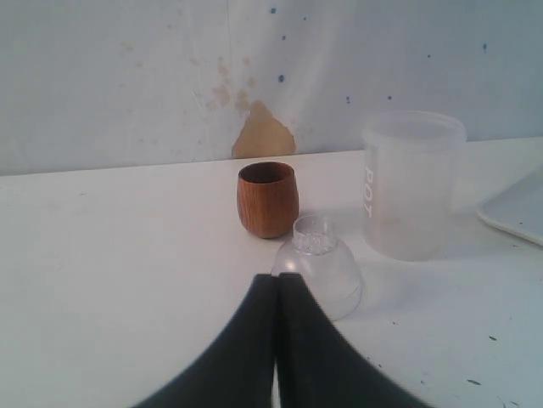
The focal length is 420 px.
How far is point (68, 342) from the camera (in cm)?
37.2
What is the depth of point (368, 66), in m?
0.71
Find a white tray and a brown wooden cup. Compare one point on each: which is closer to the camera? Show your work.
White tray: pixel (517, 208), depth ≈ 53.4 cm
Brown wooden cup: pixel (269, 198), depth ≈ 47.2 cm
Compare the depths: 47.2 < 53.4
Answer: brown wooden cup
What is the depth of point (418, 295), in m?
0.40
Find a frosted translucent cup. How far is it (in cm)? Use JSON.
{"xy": [413, 182], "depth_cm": 41.4}
